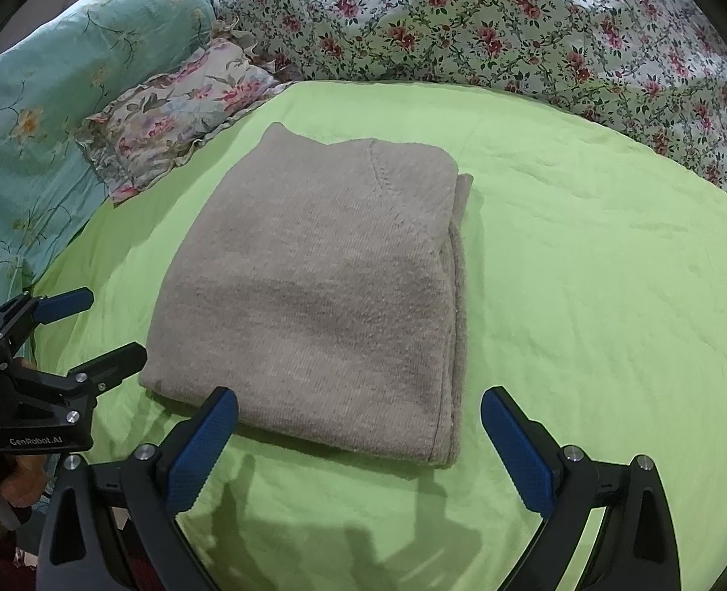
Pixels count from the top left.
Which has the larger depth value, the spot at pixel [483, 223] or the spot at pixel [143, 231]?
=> The spot at pixel [143, 231] is the farther one.
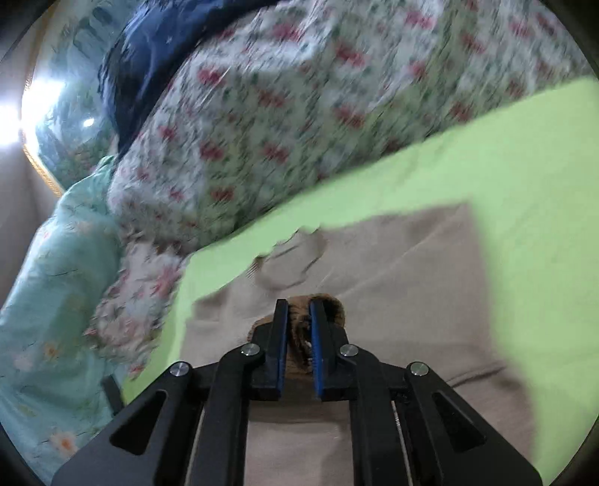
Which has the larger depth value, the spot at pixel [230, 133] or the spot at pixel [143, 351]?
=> The spot at pixel [143, 351] is the farther one.
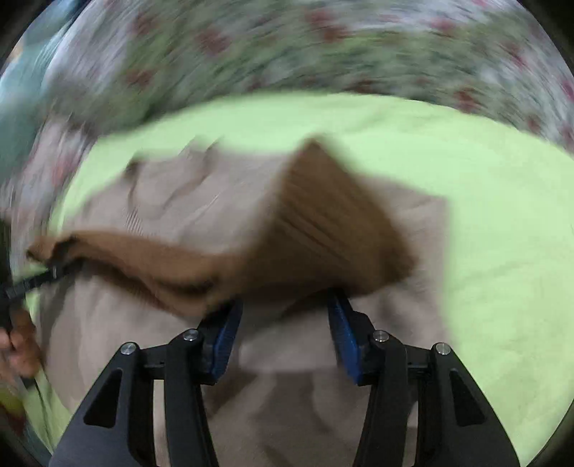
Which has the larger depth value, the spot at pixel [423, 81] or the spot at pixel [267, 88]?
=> The spot at pixel [267, 88] is the farther one.
